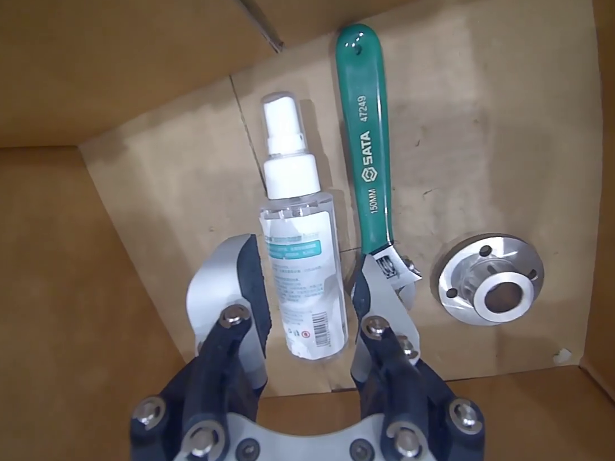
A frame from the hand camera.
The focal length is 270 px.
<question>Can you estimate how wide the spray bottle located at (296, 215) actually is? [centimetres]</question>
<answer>3.5 centimetres</answer>
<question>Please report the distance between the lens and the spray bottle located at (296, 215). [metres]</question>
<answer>0.122 metres</answer>
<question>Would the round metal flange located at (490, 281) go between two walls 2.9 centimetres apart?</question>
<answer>no</answer>
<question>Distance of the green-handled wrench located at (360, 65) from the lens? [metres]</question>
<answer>0.117 metres</answer>
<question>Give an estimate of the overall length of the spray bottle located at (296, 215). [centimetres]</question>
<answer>13.3 centimetres</answer>
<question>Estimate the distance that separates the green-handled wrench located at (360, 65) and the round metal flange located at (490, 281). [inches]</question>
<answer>4.7 inches</answer>
